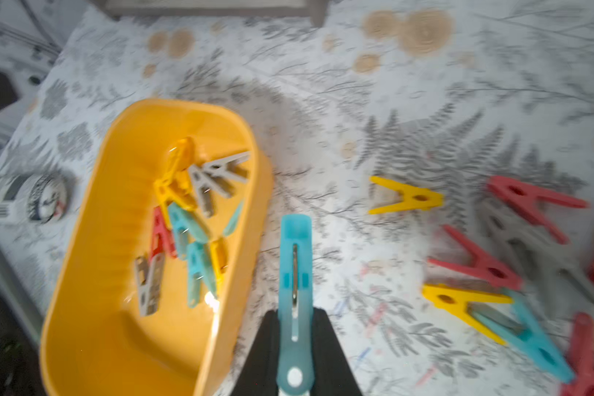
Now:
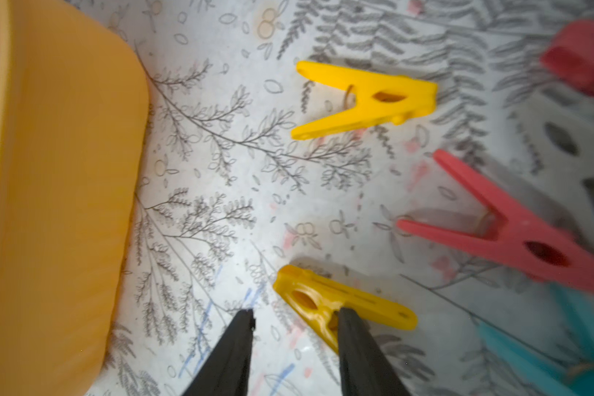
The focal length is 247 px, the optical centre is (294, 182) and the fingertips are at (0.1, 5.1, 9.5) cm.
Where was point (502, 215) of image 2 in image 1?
[477, 255]
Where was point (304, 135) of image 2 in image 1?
[375, 213]
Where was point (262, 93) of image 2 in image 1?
[345, 187]
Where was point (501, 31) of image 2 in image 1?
[468, 171]
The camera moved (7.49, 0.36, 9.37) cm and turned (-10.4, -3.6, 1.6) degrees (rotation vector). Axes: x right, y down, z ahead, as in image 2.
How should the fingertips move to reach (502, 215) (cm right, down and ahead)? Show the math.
In image 1: (477, 255)
Lens distortion: small, but non-square pixels can throw off triangulation
Depth by eye ≈ 7.8 cm
Right of the camera = (x − centre x) × depth / focal length = (502 − 294) × 7.8 / 247 = 6.6 cm
Down from the camera = (y − centre y) × depth / focal length = (215 − 182) × 7.8 / 247 = 1.0 cm
Offset = (right, down, depth) − fingertips = (6.6, 1.0, 7.8) − (0.1, 5.1, 9.5) = (6.5, -4.1, -1.7) cm
Would closing now pinch that exact spot? no
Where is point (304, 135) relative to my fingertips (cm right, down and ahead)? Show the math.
In image 1: (375, 213)
Lens distortion: small
Without the rotation = (375, 213) rotated by (10.4, 3.6, -1.6) degrees = (392, 166)
Shift in x = 392 − 304 = 88 px
Pixels from centre = 392 − 294 = 98 px
Depth = (focal length × move right − pixels from centre × move ahead) / shift = (247 × 7.49 − 98 × 9.37) / 88 = (1850.03 − 918.26) / 88 = 931.77 / 88 = 10.6 cm
Right of the camera = (x − centre x) × depth / focal length = (304 − 294) × 10.6 / 247 = 0.4 cm
Down from the camera = (y − centre y) × depth / focal length = (135 − 182) × 10.6 / 247 = -2.0 cm
Offset = (right, down, depth) − fingertips = (0.4, -2.0, 10.6) − (0.1, 5.1, 9.5) = (0.3, -7.1, 1.1) cm
Would closing now pinch that exact spot? no
